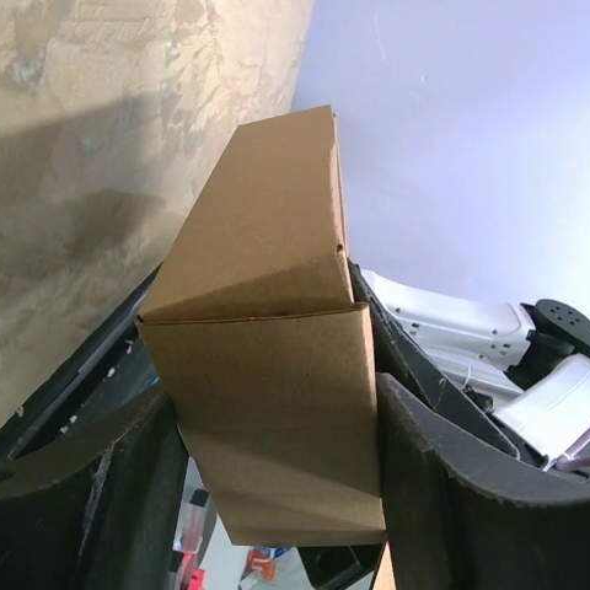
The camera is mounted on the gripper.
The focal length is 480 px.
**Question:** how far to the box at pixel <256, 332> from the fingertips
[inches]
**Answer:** 1.8 inches

